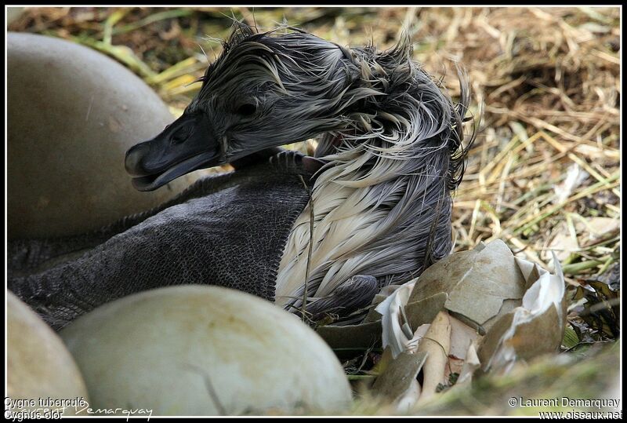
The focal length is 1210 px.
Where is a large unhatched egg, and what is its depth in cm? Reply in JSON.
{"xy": [204, 355], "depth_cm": 41.8}
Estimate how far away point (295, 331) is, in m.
0.437
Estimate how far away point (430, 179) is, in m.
0.578
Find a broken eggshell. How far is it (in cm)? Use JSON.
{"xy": [485, 293], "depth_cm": 50.6}
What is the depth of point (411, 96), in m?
0.584
